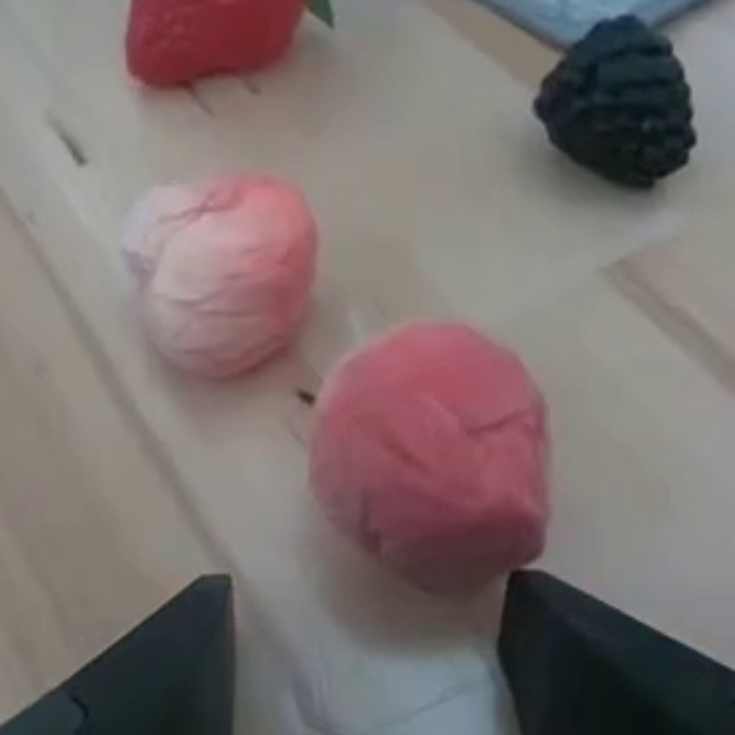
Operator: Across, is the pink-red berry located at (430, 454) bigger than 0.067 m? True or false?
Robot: False
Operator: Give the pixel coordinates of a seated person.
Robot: I'd need a view that shows the seated person, and this one doesn't.
